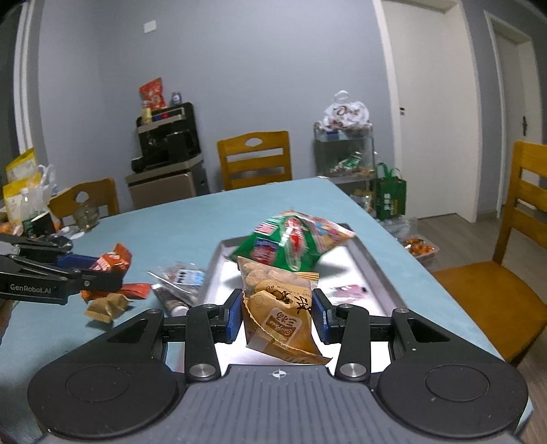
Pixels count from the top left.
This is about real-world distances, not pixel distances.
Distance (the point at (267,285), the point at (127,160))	1.869 m
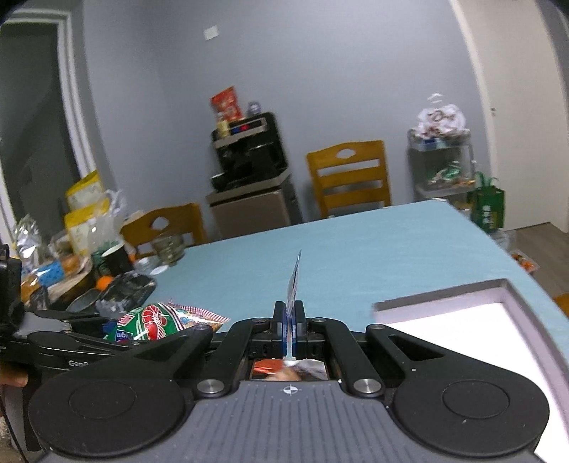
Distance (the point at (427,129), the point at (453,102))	0.383 m
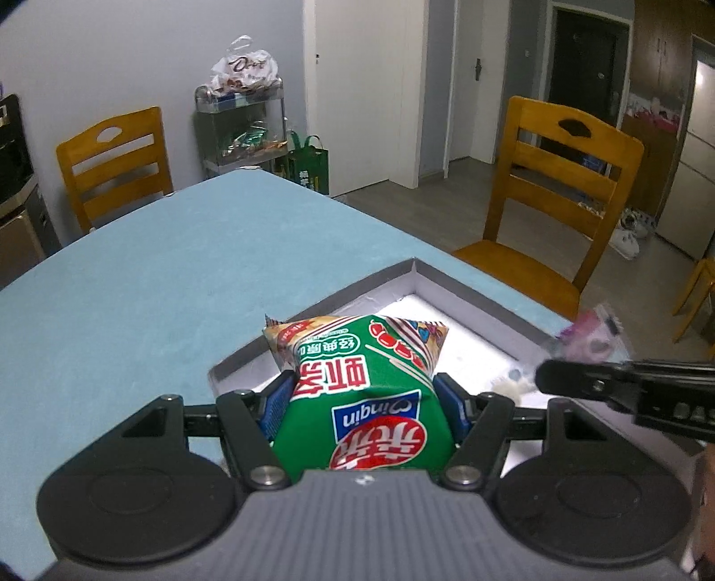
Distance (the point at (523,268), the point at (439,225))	1.070 m
